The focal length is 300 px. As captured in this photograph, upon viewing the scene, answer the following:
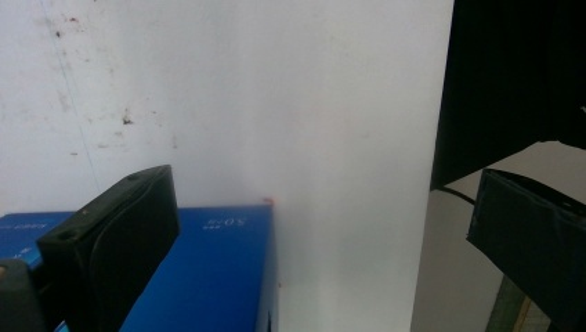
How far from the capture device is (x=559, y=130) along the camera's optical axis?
13.97 inches

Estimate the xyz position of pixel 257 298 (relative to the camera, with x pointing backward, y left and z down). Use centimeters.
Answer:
(-17.2, 2.0, 7.6)

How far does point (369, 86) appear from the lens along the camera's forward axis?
238mm

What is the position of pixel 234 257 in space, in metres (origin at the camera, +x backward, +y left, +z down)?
(-0.205, 0.040, 0.063)

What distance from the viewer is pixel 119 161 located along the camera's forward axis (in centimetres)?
25.7

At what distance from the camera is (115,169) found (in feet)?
0.852

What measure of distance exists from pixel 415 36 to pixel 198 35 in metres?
0.163

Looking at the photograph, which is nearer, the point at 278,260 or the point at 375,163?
the point at 375,163

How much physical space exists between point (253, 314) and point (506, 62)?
1.163 feet

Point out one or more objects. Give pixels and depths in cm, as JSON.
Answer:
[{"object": "blue box", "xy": [208, 275], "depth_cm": 19.0}]

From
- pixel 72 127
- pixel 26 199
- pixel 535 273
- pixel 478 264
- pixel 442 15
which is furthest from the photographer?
pixel 478 264

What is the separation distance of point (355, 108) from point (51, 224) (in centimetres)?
27.4

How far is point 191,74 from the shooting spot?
9.16 inches

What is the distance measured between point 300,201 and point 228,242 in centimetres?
7.9

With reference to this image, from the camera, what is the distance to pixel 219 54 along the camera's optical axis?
228 millimetres

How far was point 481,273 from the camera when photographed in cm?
115.0

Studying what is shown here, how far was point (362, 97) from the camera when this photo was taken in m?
0.241

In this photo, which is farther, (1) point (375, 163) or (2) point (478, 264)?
(2) point (478, 264)
